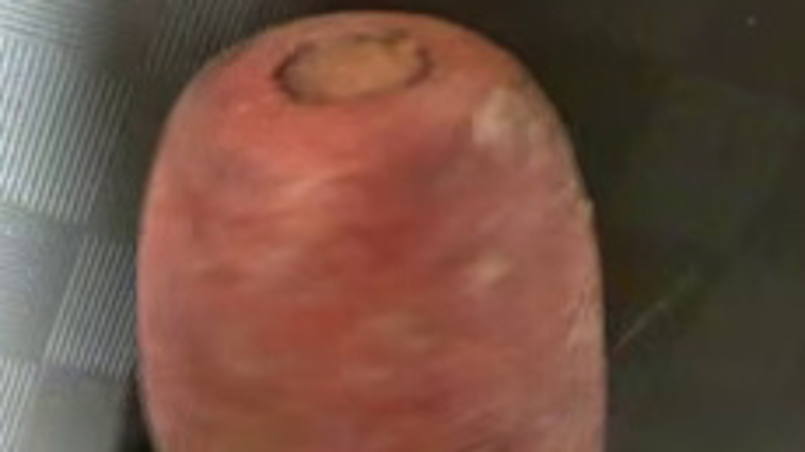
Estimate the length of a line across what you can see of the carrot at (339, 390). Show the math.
True size ~ 3.0 cm
Endpoints: (145, 390), (600, 390)
Apparent size = 600 - 145 = 455 px
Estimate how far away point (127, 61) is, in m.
0.076
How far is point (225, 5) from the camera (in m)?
0.075
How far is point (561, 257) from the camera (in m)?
0.070
